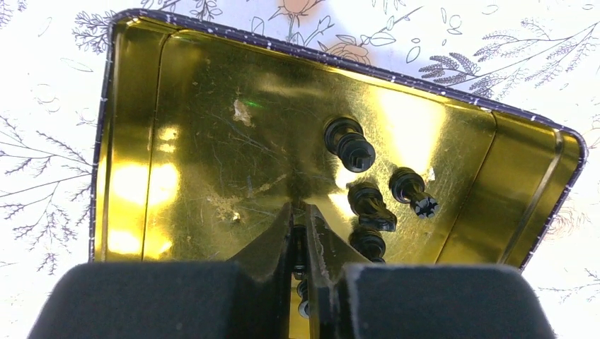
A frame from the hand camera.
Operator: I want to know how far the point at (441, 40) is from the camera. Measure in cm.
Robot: 14.5 cm
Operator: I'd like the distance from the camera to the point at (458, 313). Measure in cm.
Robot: 3.0 cm
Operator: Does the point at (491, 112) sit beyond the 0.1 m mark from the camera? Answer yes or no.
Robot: Yes
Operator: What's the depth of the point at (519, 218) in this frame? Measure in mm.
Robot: 133 mm
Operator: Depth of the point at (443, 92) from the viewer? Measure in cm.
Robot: 9.9 cm
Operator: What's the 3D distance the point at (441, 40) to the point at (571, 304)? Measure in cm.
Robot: 20.4 cm
